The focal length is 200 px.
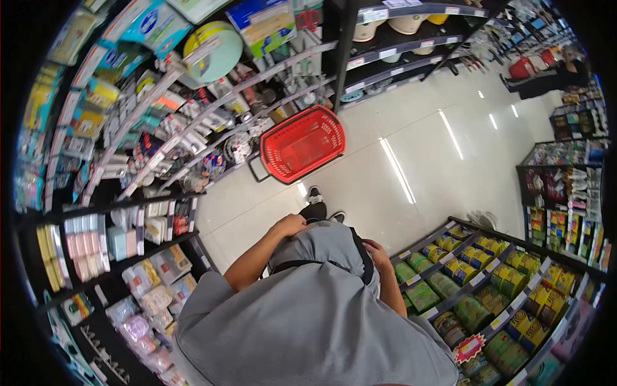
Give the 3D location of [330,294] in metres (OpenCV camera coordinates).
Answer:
(0.022, 0.152, 0.270)

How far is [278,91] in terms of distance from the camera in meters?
1.167

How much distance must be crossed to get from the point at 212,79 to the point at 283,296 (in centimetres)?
66.3

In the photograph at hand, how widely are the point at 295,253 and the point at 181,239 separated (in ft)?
4.167

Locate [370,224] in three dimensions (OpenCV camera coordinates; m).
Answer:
(0.447, 0.251, 1.545)

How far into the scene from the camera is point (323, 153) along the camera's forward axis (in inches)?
54.12

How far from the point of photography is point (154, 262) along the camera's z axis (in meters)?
0.869

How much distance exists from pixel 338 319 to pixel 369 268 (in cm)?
29.4

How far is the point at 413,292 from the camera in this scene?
35.02 inches

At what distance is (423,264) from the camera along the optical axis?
1.070 metres

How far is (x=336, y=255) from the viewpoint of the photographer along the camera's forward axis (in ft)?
1.557

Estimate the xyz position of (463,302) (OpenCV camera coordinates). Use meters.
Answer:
(0.696, 0.513, 0.621)

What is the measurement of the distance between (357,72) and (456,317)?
57.04 inches

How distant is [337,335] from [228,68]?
2.320 feet

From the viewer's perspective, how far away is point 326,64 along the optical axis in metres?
0.717

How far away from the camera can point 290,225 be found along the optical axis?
0.546 metres

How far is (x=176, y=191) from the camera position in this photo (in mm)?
1068
